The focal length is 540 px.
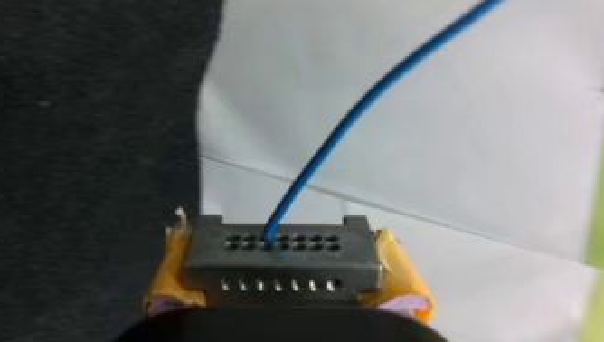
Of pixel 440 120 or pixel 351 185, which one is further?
pixel 351 185

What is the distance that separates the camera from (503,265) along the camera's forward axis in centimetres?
41.0

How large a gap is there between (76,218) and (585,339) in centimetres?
38.1

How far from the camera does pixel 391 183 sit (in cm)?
43.0

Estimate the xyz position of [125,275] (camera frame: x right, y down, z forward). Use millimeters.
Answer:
(-160, 95, 486)

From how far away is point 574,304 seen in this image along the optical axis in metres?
0.395

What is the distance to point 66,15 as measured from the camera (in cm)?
33.0

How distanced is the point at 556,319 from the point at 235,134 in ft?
0.965

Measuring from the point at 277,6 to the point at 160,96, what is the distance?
0.118 meters

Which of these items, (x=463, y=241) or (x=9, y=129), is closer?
(x=9, y=129)

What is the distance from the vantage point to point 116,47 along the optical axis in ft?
1.226

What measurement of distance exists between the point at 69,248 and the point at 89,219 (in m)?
0.026

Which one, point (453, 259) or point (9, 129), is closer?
point (9, 129)

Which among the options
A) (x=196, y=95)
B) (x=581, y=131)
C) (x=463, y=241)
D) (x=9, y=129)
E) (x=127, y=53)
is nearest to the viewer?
(x=9, y=129)

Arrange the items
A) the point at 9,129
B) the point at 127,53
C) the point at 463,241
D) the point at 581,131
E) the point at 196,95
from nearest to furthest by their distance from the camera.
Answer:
the point at 9,129, the point at 581,131, the point at 127,53, the point at 463,241, the point at 196,95

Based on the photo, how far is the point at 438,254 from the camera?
1.423 feet

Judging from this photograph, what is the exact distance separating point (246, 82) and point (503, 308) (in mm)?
272

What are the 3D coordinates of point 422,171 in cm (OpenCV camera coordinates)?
(9.0, 0.0, 41.3)

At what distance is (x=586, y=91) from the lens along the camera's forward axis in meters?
0.341

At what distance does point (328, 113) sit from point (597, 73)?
185 millimetres

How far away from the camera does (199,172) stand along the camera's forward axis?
0.529m

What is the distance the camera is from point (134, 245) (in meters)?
0.484

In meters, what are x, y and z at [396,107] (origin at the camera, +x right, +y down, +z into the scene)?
(0.070, -0.047, 0.405)
